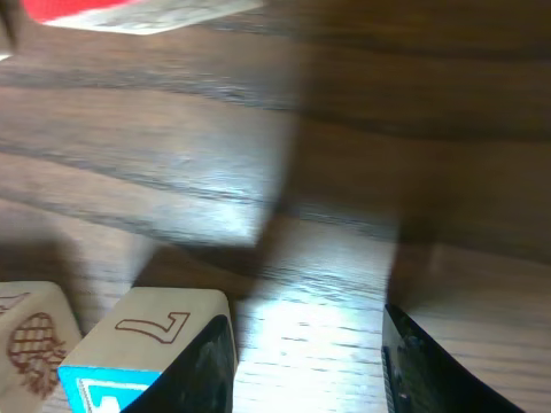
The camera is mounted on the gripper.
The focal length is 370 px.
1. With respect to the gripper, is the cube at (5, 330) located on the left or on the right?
Left, judging by the image.
